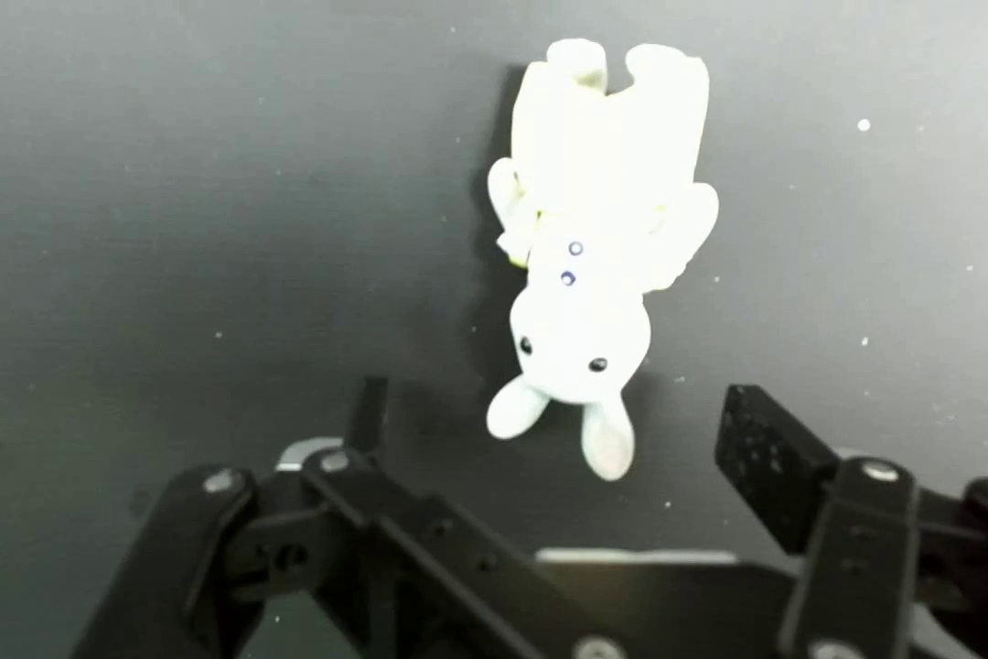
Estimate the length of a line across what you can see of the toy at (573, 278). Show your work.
Real size ≈ 9.7 cm
Edge pixels: (519, 435), (655, 45)
Apparent size = sqrt((655 - 519)^2 + (435 - 45)^2) = 413 px
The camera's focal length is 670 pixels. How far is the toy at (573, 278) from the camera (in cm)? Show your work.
Depth = focal length * real size / apparent size = 670 * 9.7 / 413 = 15.7 cm
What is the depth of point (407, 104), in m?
0.160
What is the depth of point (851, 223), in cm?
18.0
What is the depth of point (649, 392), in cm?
18.9
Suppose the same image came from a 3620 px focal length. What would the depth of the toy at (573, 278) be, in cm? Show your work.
Depth = focal length * real size / apparent size = 3620 * 9.7 / 413 = 85.0 cm
